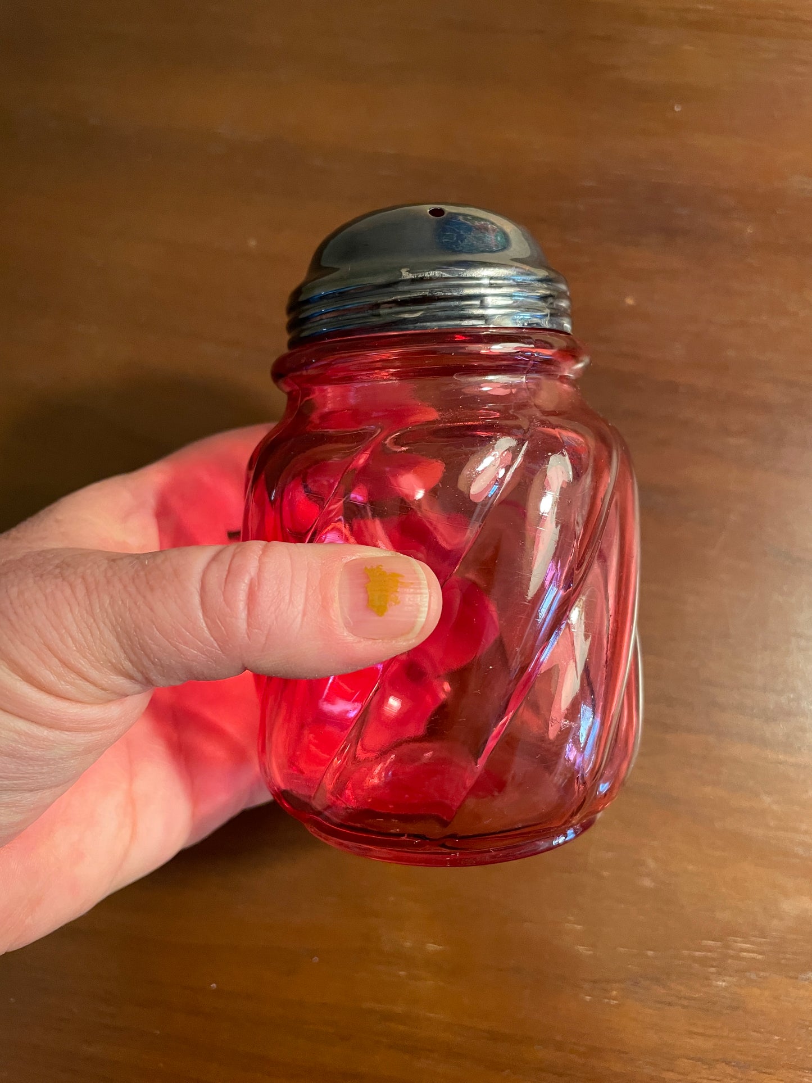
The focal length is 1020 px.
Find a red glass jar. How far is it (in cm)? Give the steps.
Pixel: (503, 580)
Edge pixels: (443, 329), (473, 862)
Size in the image = sqrt((473 - 443)^2 + (862 - 329)^2) = 534 px
True size: about 9.2 cm
Depth = focal length * true size / size in the image = 1020 * 9.2 / 534 = 17.6 cm
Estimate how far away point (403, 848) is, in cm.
17.8
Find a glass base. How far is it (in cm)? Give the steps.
Pixel: (446, 848)
Edge pixels: (305, 827), (583, 833)
Size in the image = sqrt((583 - 305)^2 + (833 - 827)^2) = 278 px
True size: about 4.9 cm
Depth = focal length * true size / size in the image = 1020 * 4.9 / 278 = 18.0 cm
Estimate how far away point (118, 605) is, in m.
0.156
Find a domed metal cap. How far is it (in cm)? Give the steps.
Pixel: (427, 275)
Edge pixels: (295, 290), (561, 275)
Size in the image = sqrt((561 - 295)^2 + (290 - 275)^2) = 266 px
True size: about 4.5 cm
Depth = focal length * true size / size in the image = 1020 * 4.5 / 266 = 17.3 cm
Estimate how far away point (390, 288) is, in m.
0.168
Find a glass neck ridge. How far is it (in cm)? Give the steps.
Pixel: (431, 354)
Edge pixels: (273, 365), (583, 348)
Size in the image = sqrt((583 - 273)^2 + (365 - 348)^2) = 310 px
True size: about 5.4 cm
Depth = focal length * true size / size in the image = 1020 * 5.4 / 310 = 17.8 cm
